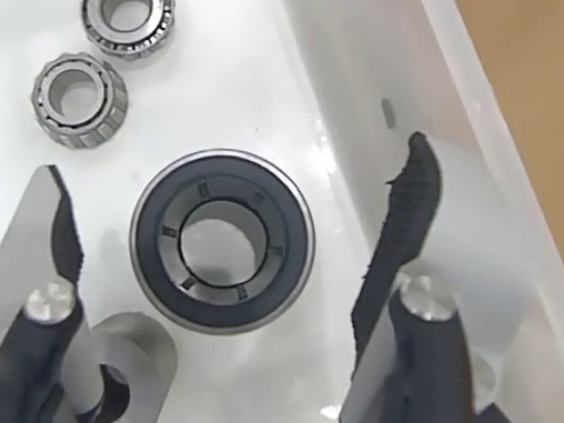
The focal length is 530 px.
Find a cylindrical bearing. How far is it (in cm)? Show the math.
Location: (79, 94)
Opposite edges: (45, 65), (113, 134)
Size in pixels = √((113 - 45)² + (134 - 65)²) = 97 px
Real size ≈ 3.8 cm
Distance from the camera = focal length · real size / size in pixels = 530 · 3.8 / 97 = 20.8 cm
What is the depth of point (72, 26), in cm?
22.9
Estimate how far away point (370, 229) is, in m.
0.21
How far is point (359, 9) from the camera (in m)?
0.17
